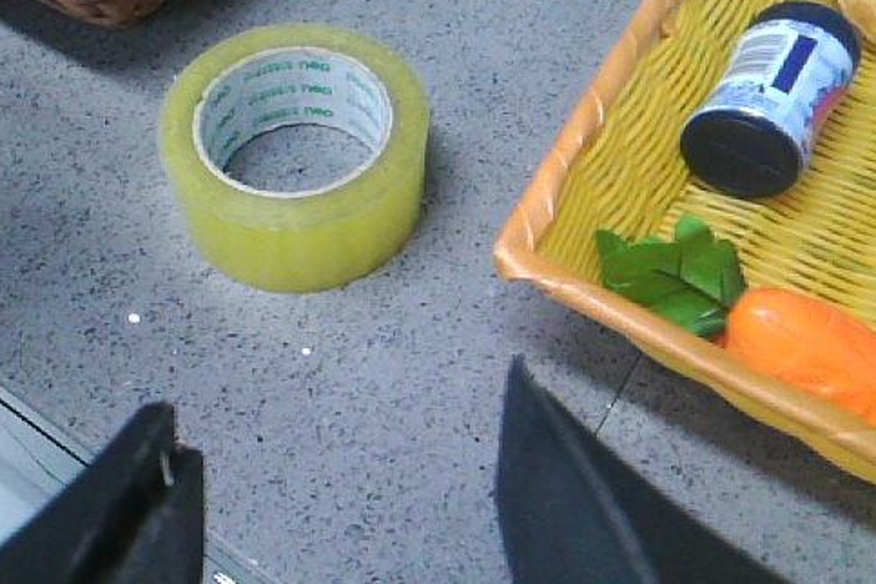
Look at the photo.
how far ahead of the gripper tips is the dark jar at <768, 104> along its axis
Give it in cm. 24.0cm along the approach axis.
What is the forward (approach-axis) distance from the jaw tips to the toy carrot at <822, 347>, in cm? 16.4cm ahead.
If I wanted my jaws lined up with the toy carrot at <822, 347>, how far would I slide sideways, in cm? Estimate: 15.8cm right.
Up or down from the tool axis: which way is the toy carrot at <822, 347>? Go down.
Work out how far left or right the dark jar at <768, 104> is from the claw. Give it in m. Roughly 0.164m right.
